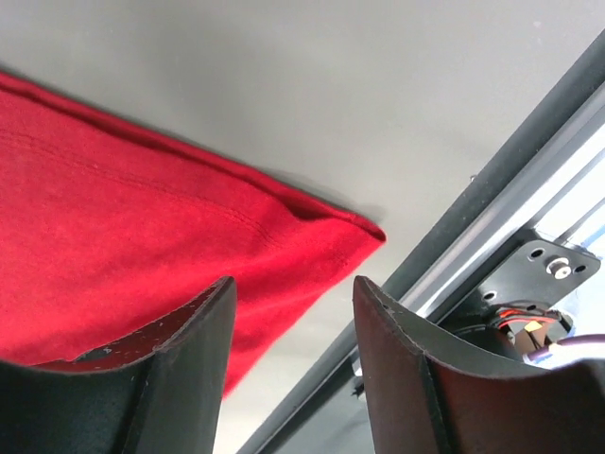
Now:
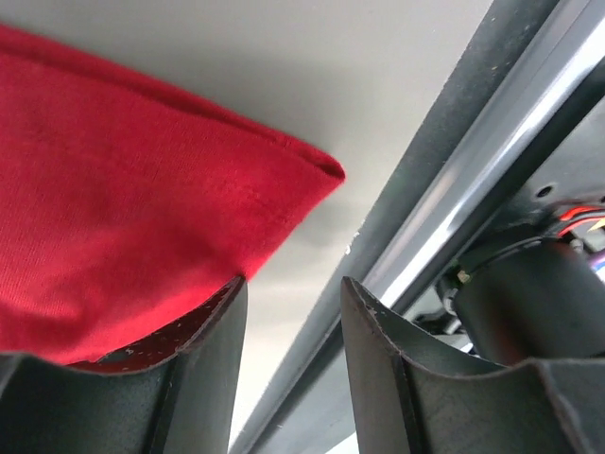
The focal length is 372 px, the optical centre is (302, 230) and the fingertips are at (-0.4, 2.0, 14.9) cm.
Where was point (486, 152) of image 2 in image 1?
[458, 261]
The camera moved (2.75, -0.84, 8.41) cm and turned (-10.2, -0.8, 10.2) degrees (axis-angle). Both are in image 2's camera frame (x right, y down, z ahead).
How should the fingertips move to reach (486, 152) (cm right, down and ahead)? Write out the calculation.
Match in image 1: (458, 261)
Lens distortion: small
Corrected for the turn = (458, 261) rotated by (10.2, 0.8, -10.2) degrees = (462, 166)
Disparity in x = 462 − 486 = -24 px
Pixels from centre = 462 − 302 = 160 px
Depth = (focal length × move right − pixels from centre × move ahead) ÷ disparity = (372 × 2.75 − 160 × 8.41) ÷ (-24) = (1023 − 1345.6) ÷ (-24) = -322.6 ÷ (-24) = 13.4 cm
Right of the camera = (x − centre x) × depth ÷ focal length = (486 − 302) × 13.4 ÷ 372 = 6.6 cm
Down from the camera = (y − centre y) × depth ÷ focal length = (152 − 230) × 13.4 ÷ 372 = -2.8 cm
From the fingertips = (right, down, depth) − fingertips = (6.6, -2.8, 13.4) − (-0.4, 2.0, 14.9) = (7.0, -4.8, -1.5) cm
Between the fingers? no
